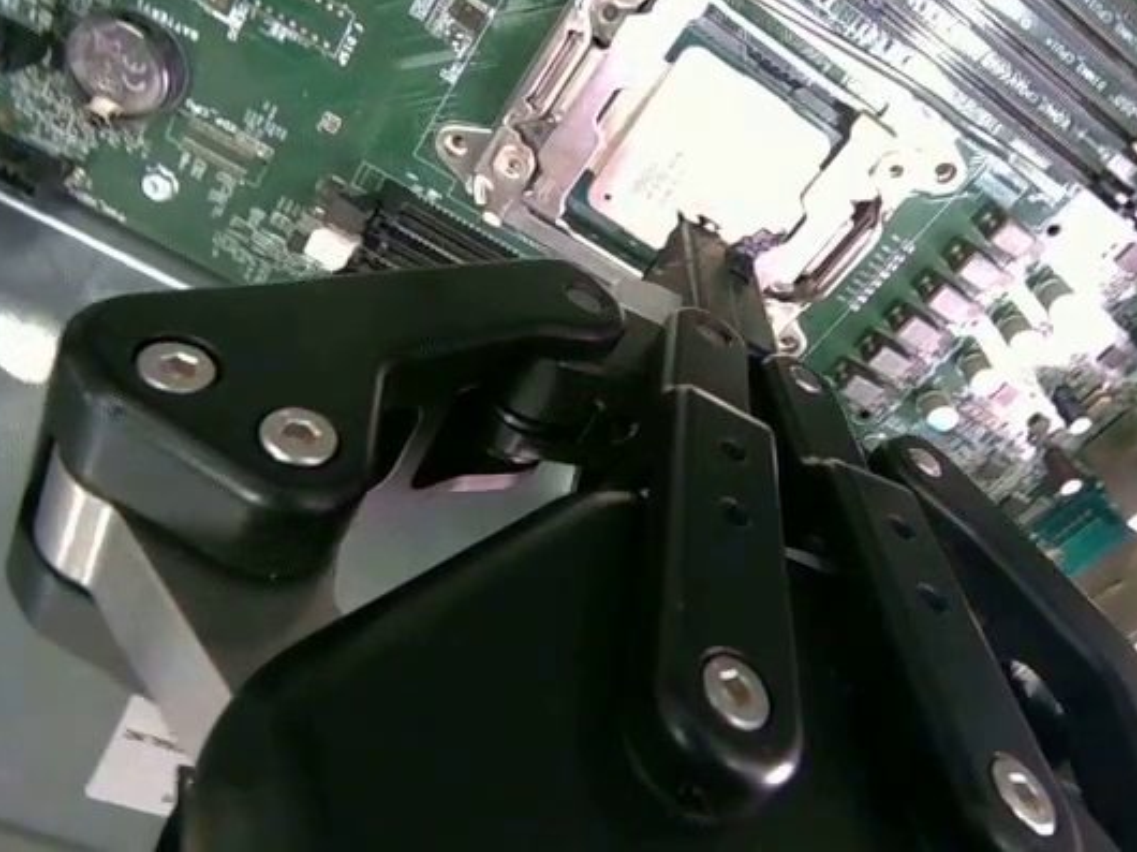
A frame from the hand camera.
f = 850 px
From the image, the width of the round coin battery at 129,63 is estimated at 2.3 cm.
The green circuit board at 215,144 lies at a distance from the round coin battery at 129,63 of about 2.3 cm.
